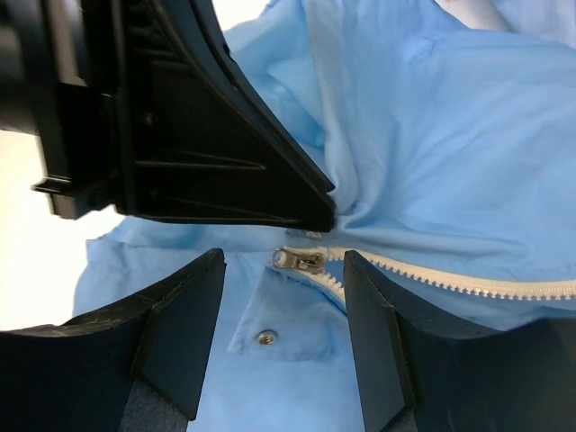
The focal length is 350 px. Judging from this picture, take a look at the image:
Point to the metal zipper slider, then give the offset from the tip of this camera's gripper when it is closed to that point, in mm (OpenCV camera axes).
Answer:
[301,260], offset (8, 4, 25)

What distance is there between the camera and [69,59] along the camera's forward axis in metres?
0.110

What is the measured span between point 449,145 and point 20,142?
0.557m

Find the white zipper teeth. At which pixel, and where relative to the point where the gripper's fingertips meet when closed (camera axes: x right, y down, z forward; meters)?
[450,283], offset (0.081, 0.015, 0.021)

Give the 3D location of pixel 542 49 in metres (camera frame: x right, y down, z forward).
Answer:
(0.141, -0.094, 0.200)

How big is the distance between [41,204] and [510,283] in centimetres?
51.1

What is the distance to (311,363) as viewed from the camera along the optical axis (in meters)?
0.239

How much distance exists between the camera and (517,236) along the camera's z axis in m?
0.169

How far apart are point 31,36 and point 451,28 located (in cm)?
26.0

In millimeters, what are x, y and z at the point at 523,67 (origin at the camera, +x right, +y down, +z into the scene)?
(125, -80, 192)

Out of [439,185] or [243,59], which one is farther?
[243,59]

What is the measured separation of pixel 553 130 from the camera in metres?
0.167

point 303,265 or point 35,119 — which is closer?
point 35,119

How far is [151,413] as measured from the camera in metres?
0.079

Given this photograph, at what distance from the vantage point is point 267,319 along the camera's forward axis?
0.198 m

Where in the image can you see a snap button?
(264,337)

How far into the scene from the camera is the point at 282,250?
176 millimetres

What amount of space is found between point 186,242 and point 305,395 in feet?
0.512

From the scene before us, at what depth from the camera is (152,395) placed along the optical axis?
7.8cm

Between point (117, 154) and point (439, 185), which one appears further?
point (439, 185)
